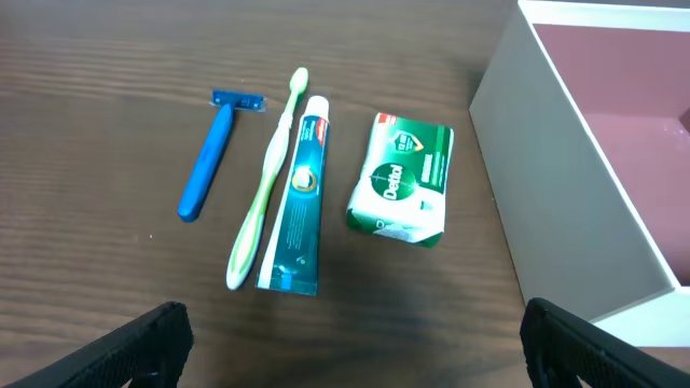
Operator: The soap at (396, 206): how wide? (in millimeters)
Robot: 52 mm
